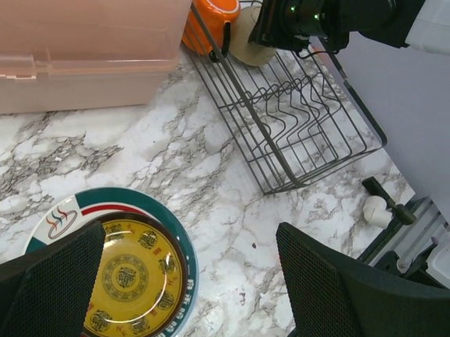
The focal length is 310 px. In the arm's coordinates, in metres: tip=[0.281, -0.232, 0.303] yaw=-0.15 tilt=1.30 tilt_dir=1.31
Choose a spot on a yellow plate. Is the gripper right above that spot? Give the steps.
Yellow plate: pixel (127, 281)
Spot straight below the gripper: (122, 282)
Error right in the image ≈ 0.005 m
Error up in the image ≈ 0.002 m
Image right, in the arm's axes = (cos(yaw), sin(yaw)) = (cos(-0.15), sin(-0.15)) = (0.989, -0.149)
Image up, in the arm's axes = (-sin(yaw), cos(yaw)) = (0.149, 0.989)
Move = error right · image right + error up · image up = 0.005 · (0.989, -0.149) + 0.002 · (0.149, 0.989) = (0.005, 0.001) m
Goal = tip + move = (0.281, -0.232) + (0.005, 0.001) = (0.286, -0.231) m
Distance to move = √(0.005² + 0.001²) = 0.005 m
Lined up (within 0.02 m)? 0.005 < 0.02, so yes
